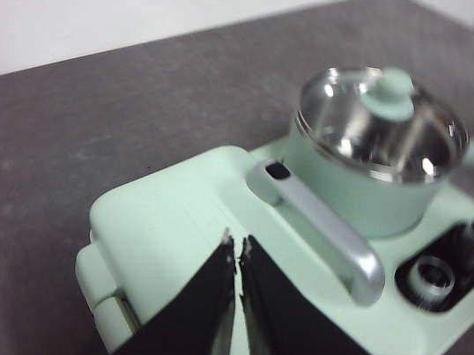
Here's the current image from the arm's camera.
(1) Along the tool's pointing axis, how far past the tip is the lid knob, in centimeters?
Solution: 25.0cm.
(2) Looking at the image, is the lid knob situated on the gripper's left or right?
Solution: Right.
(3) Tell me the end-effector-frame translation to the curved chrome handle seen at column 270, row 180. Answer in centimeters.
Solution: Right 2.5cm, down 6.6cm, forward 20.0cm.
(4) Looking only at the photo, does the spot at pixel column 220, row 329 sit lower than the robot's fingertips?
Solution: Yes.
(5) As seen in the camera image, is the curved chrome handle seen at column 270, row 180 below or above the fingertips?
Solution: Above.
